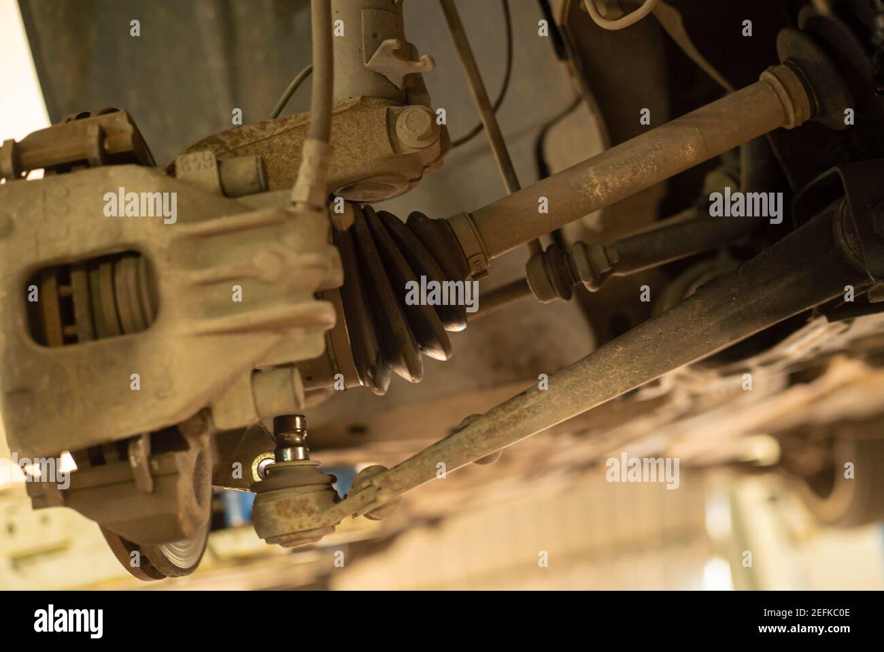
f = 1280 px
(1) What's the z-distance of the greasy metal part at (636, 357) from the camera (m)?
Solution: about 0.694 m
